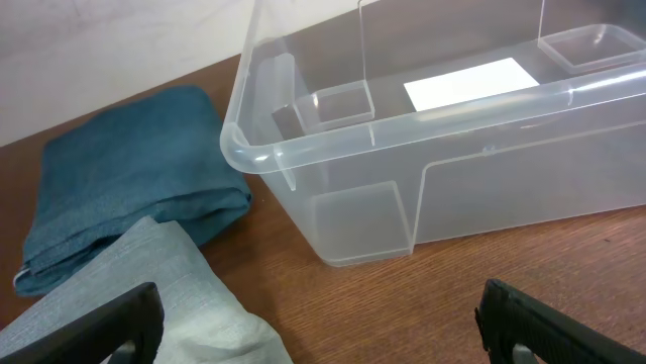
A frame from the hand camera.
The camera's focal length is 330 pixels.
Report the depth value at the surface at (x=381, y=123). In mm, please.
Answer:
About 145 millimetres.
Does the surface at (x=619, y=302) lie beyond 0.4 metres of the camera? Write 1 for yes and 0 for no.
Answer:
0
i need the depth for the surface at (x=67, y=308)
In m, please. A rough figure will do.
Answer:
About 0.22 metres.
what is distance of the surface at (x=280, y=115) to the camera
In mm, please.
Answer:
About 244 millimetres.
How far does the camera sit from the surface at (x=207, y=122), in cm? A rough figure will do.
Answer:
About 37 centimetres.
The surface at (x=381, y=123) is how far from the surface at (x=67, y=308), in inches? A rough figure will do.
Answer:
About 9 inches.
